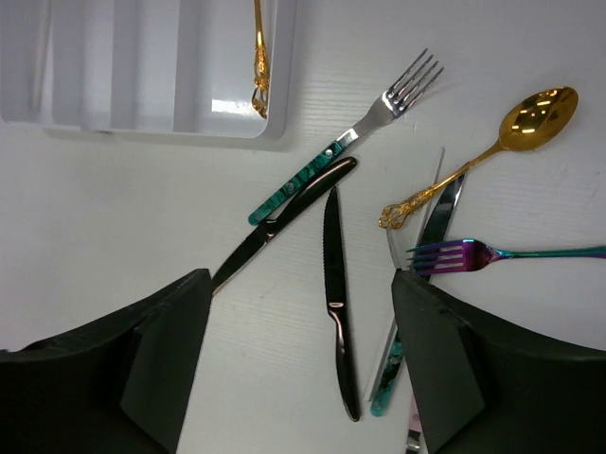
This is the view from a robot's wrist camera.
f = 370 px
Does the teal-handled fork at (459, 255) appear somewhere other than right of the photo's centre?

No

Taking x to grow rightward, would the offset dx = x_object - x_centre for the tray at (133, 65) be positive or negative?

Negative

